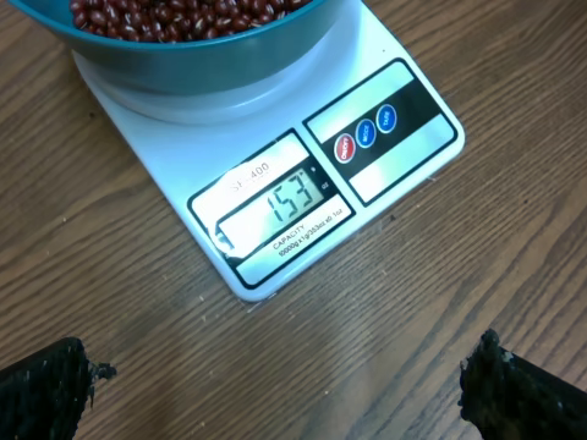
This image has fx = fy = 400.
The display seen at [283, 199] is at a depth of 0.203m.
Looking through the camera, the point at [472, 319] is about 0.212m away.
The display seen at [283, 199] lies at a distance from the point at [433, 125] of about 0.092m.
The estimated distance from the point at [247, 308] to the point at [10, 130] is 0.171m.
